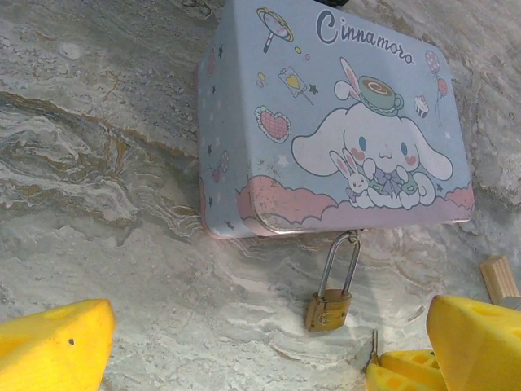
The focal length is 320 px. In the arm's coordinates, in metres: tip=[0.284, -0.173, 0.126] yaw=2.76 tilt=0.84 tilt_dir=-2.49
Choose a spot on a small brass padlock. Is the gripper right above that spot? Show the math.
Small brass padlock: at (327, 309)
Going straight down, the gripper lands at: (175, 295)
Error right in the image ≈ 0.097 m
Error up in the image ≈ -0.012 m
Image right, in the arm's axes = (cos(yaw), sin(yaw)) = (cos(2.76), sin(2.76)) = (-0.928, 0.372)
Image up, in the arm's axes = (-sin(yaw), cos(yaw)) = (-0.372, -0.928)
Move = error right × image right + error up × image up = 0.097 × (-0.928, 0.372) + (-0.012) × (-0.372, -0.928) = (-0.086, 0.047) m
Goal = tip + move = (0.284, -0.173) + (-0.086, 0.047) = (0.198, -0.126) m
Distance to move = √((-0.086)² + 0.047²) = 0.098 m
Lined up (within 0.02 m)? 0.098 ≥ 0.02, so no
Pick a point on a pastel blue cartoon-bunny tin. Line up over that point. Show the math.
Pastel blue cartoon-bunny tin: at (326, 122)
Going straight down, the gripper lands at: (175, 295)
Error right in the image ≈ 0.052 m
Error up in the image ≈ 0.088 m
Image right, in the arm's axes = (cos(yaw), sin(yaw)) = (cos(2.76), sin(2.76)) = (-0.928, 0.372)
Image up, in the arm's axes = (-sin(yaw), cos(yaw)) = (-0.372, -0.928)
Move = error right × image right + error up × image up = 0.052 × (-0.928, 0.372) + 0.088 × (-0.372, -0.928) = (-0.081, -0.062) m
Goal = tip + move = (0.284, -0.173) + (-0.081, -0.062) = (0.203, -0.235) m
Distance to move = √((-0.081)² + (-0.062)²) = 0.102 m
Lined up already (within 0.02 m)? 0.102 ≥ 0.02, so no
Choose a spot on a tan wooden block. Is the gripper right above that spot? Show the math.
Tan wooden block: at (498, 278)
Going straight down, the gripper lands at: (175, 295)
Error right in the image ≈ 0.325 m
Error up in the image ≈ 0.007 m
Image right, in the arm's axes = (cos(yaw), sin(yaw)) = (cos(2.76), sin(2.76)) = (-0.928, 0.372)
Image up, in the arm's axes = (-sin(yaw), cos(yaw)) = (-0.372, -0.928)
Move = error right × image right + error up × image up = 0.325 × (-0.928, 0.372) + 0.007 × (-0.372, -0.928) = (-0.304, 0.114) m
Goal = tip + move = (0.284, -0.173) + (-0.304, 0.114) = (-0.020, -0.059) m
Distance to move = √((-0.304)² + 0.114²) = 0.325 m
Lined up (within 0.02 m)? 0.325 ≥ 0.02, so no
